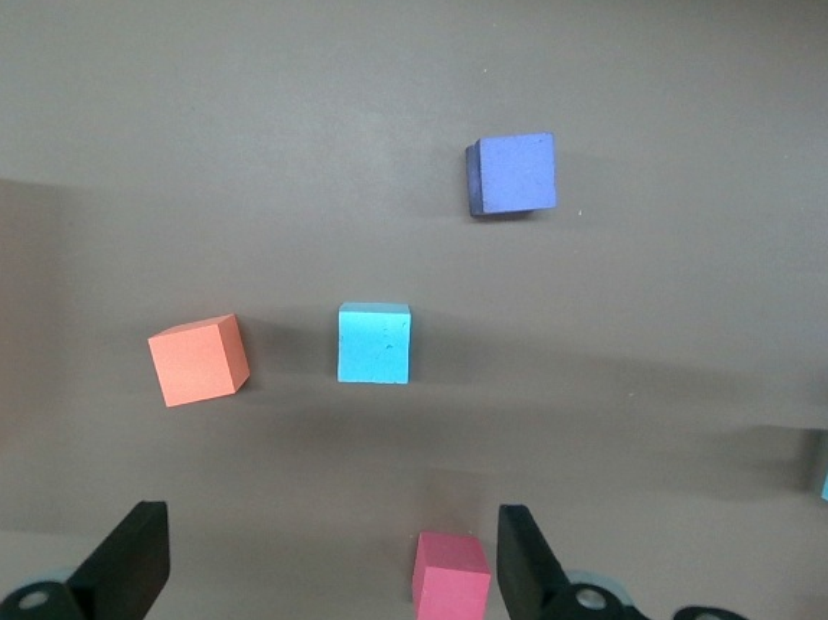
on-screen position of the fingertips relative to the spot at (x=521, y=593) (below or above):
above
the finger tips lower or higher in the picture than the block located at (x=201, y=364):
lower
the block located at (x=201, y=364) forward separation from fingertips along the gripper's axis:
29.2 cm
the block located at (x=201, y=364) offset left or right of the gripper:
left: 12.9 cm
